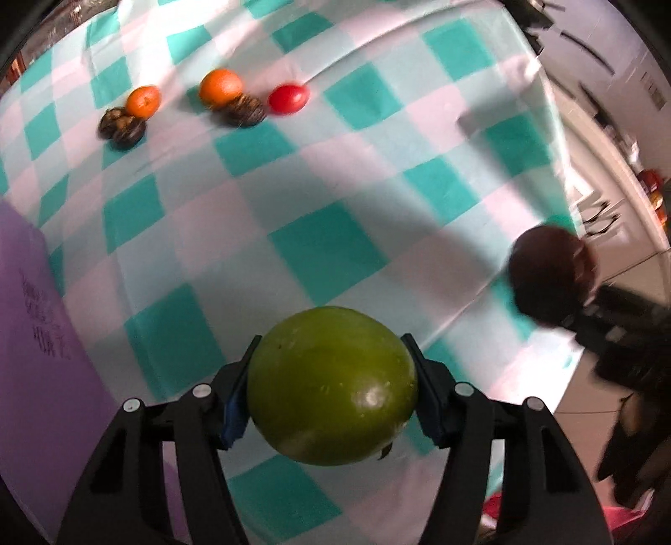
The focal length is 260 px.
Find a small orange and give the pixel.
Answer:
[144,102]

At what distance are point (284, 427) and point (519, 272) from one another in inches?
5.56

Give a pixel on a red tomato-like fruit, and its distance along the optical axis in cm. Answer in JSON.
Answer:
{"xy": [288, 99], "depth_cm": 17.9}

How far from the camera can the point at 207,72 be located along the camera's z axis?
7.42 inches

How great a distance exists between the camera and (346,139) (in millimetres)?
187

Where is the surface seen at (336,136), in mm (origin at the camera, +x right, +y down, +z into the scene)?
(2, -114, 188)

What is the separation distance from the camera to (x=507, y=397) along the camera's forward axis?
5.28 inches

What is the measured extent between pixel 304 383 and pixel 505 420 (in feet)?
0.22

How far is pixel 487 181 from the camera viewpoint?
7.70 inches

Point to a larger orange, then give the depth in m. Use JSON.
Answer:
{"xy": [221, 87], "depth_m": 0.161}

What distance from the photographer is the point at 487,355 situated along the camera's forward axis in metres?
0.14

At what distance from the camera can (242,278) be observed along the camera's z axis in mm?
139

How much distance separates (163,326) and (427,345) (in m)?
0.15

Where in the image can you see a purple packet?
(38, 336)

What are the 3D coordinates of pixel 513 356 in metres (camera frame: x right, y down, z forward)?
(0.127, 0.057, 0.145)

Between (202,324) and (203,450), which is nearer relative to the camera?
(203,450)

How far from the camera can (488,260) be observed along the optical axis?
16.8 cm

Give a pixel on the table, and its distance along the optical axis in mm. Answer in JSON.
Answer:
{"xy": [294, 201], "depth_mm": 161}

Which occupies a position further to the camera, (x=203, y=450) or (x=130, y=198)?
(x=130, y=198)

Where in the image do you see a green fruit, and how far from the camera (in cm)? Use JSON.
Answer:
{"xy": [331, 388], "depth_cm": 7.0}

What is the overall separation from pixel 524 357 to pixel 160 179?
1.007 ft

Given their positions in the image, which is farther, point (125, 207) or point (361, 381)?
point (125, 207)

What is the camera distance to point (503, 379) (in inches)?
5.44
